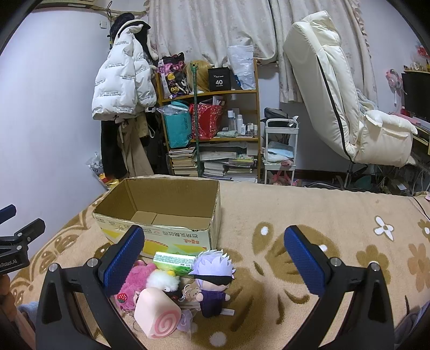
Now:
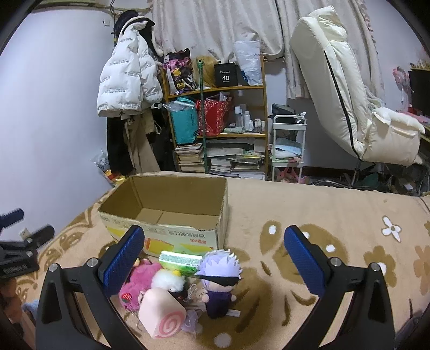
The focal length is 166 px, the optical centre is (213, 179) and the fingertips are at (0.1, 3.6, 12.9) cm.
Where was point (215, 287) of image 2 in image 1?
[209, 286]
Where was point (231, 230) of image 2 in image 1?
[224, 231]
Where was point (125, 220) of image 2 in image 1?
[120, 221]
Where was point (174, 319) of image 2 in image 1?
[169, 318]
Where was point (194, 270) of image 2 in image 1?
[188, 270]
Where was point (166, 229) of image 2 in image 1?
[160, 229]
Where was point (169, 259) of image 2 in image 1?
[164, 259]
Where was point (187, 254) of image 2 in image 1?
[181, 254]
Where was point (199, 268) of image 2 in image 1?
[192, 268]
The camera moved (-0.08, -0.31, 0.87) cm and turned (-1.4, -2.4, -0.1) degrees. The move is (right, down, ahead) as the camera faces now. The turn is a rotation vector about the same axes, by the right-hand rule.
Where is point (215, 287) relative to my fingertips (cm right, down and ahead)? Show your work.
In image 1: (209, 286)
Lens distortion: too large to triangulate
Depth ≈ 20.6 cm
Right of the camera ≈ 0.2 cm
Down from the camera ≈ 15.8 cm
Offset = (right, down, depth) − fingertips = (0.2, 15.8, 20.6) − (0.1, 3.6, 12.9) = (0.1, 12.2, 7.7) cm
If I closed now, would that point be between the fingertips? no
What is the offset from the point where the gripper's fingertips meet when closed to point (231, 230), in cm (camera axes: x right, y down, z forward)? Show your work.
In image 1: (224, 231)
Lens distortion: small
With the camera's turn undone = (224, 231) rotated by (1.4, 2.4, 0.1) degrees = (231, 227)
Shift in y = 227 − 230 = -3 px, too small to triangulate
Depth ≈ 35.9 cm
Right of the camera ≈ 3.9 cm
Down from the camera ≈ 11.5 cm
Offset = (right, down, depth) − fingertips = (3.9, 11.5, 35.9) − (0.1, 3.6, 12.9) = (3.8, 7.9, 23.0) cm
If I closed now, would that point be between the fingertips? no
